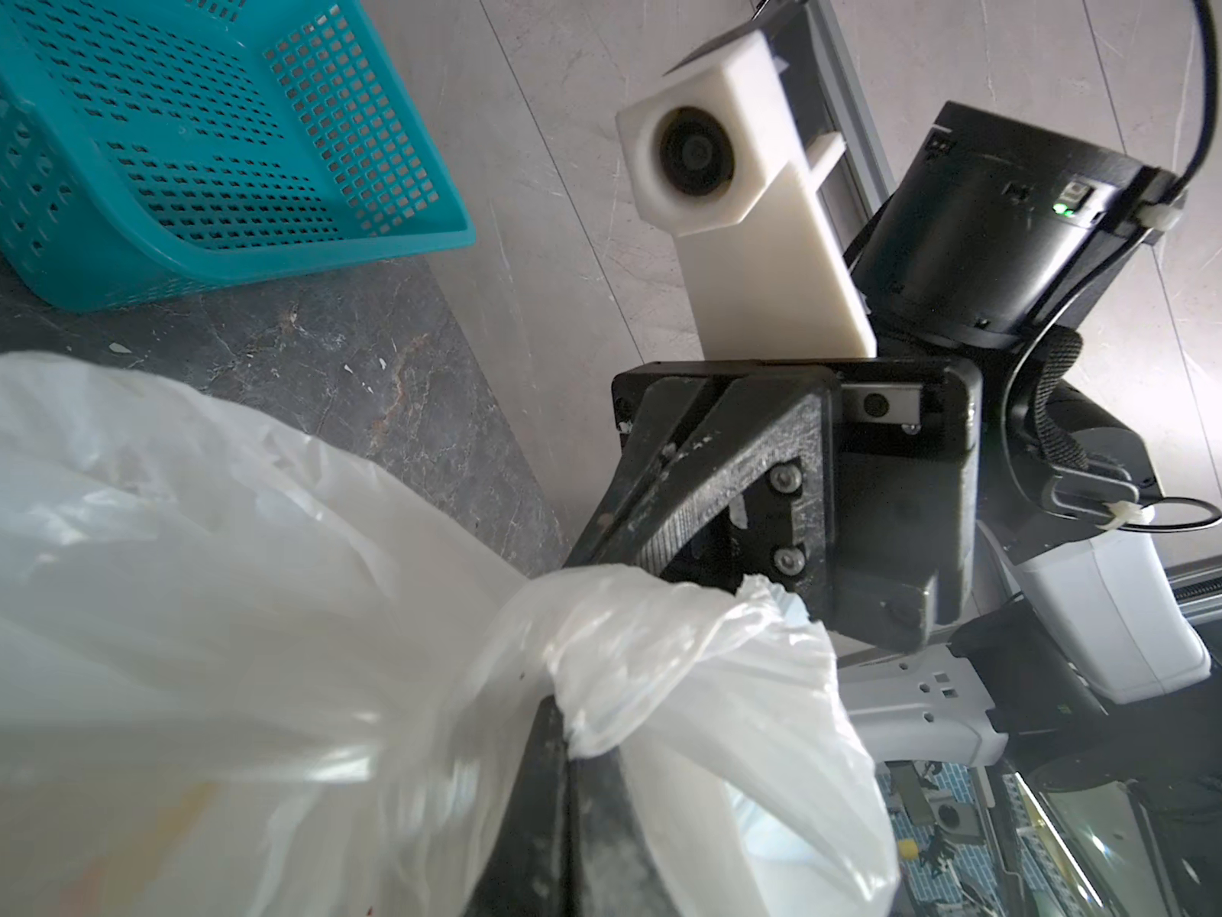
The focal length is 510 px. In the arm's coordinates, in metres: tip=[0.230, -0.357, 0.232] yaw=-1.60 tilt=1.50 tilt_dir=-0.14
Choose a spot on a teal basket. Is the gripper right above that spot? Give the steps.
Teal basket: at (172, 147)
Going straight down, the gripper lands at: (571, 728)
Gap right in the picture ≈ -0.187 m
Gap up in the picture ≈ 0.340 m
Picture right, in the arm's axes = (cos(yaw), sin(yaw)) = (cos(-1.60), sin(-1.60)) = (-0.029, -1.000)
Picture up, in the arm's axes = (-sin(yaw), cos(yaw)) = (1.000, -0.029)
Move = gap right · picture right + gap up · picture up = -0.187 · (-0.029, -1.000) + 0.340 · (1.000, -0.029) = (0.345, 0.177) m
New position = tip + move = (0.230, -0.357) + (0.345, 0.177) = (0.575, -0.180) m
Length of the move = √(0.345² + 0.177²) = 0.388 m
Lined up (within 0.02 m)? 0.388 ≥ 0.02, so no
